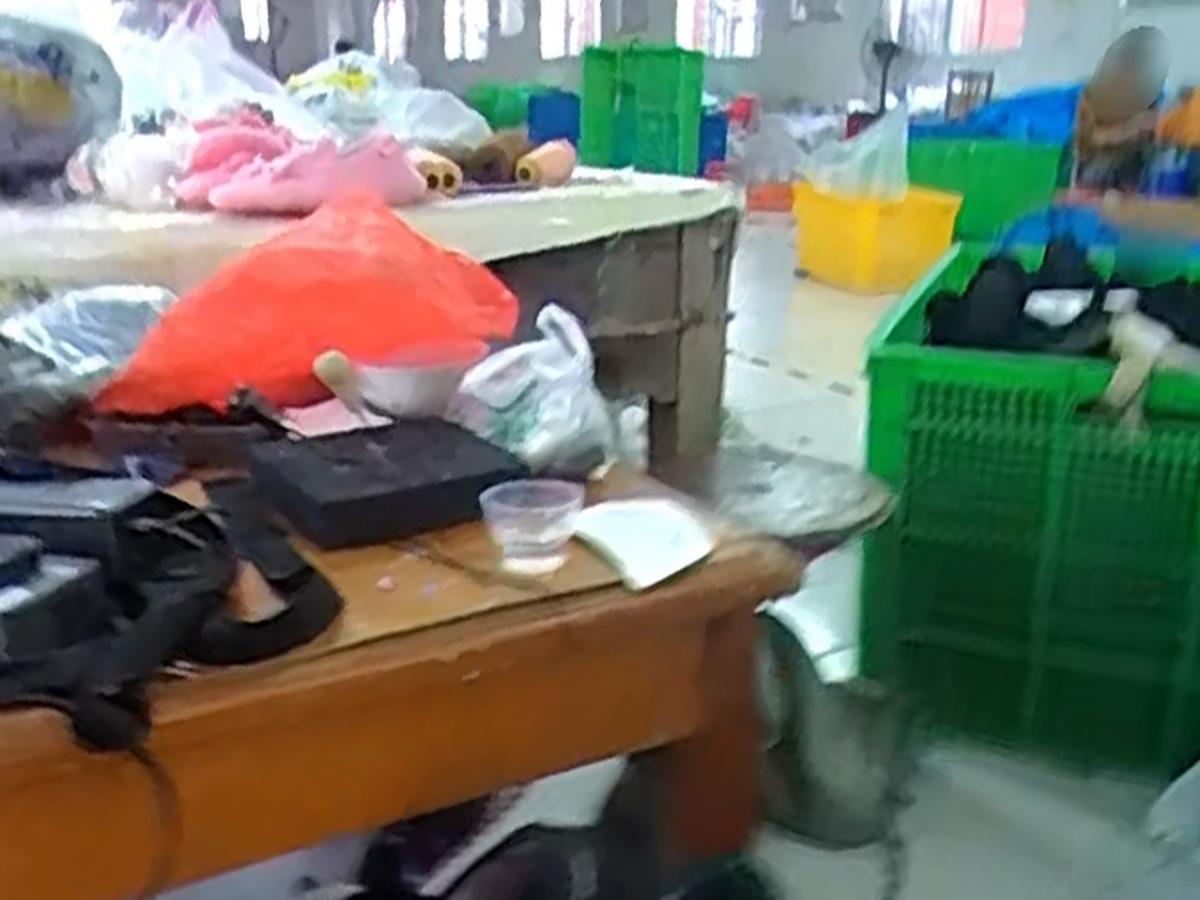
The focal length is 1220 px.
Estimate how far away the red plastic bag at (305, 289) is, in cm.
93.1
